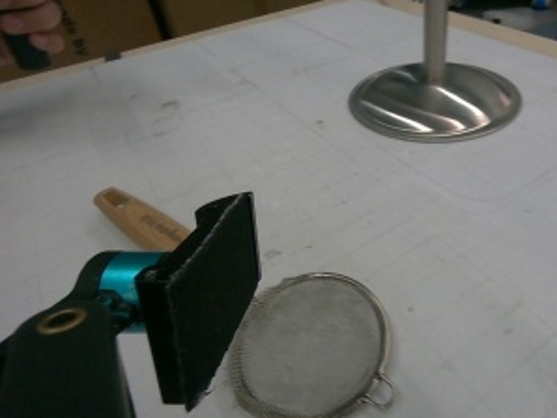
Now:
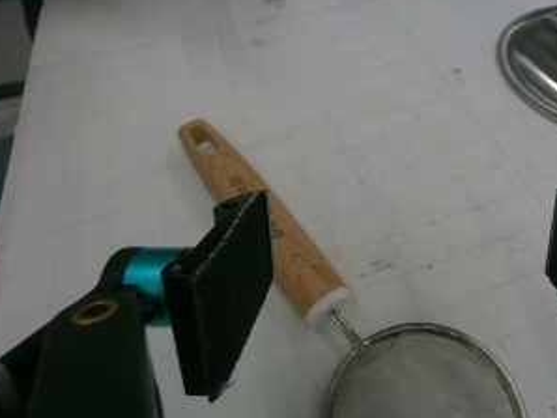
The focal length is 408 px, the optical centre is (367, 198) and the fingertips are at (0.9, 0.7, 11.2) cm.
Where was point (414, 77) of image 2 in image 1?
[286, 132]
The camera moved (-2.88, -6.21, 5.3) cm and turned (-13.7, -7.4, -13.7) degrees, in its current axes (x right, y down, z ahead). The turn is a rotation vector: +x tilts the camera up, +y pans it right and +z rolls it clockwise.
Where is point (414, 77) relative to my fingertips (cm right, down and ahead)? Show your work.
Same point in image 1: (286, 132)
Lens distortion: small
With the camera's turn undone = (286, 132) rotated by (13.7, 7.4, 13.7) degrees = (366, 16)
Disparity in y = 16 − 77 = -61 px
Pixels from centre = 16 − 198 = -182 px
Depth = (focal length × move down − pixels from centre × move ahead) ÷ disparity = (408 × (-6.21) − (-182) × 5.3) ÷ (-61) = (-2533.68 − (-964.6)) ÷ (-61) = -1569.08 ÷ (-61) = 25.7 cm
Right of the camera = (x − centre x) × depth ÷ focal length = (414 − 367) × 25.7 ÷ 408 = 3.0 cm
Down from the camera = (y − centre y) × depth ÷ focal length = (77 − 198) × 25.7 ÷ 408 = -7.6 cm
From the fingertips = (right, down, depth) − fingertips = (3.0, -7.6, 25.7) − (0.9, 0.7, 11.2) = (2.1, -8.3, 14.5) cm
Between the fingers? no
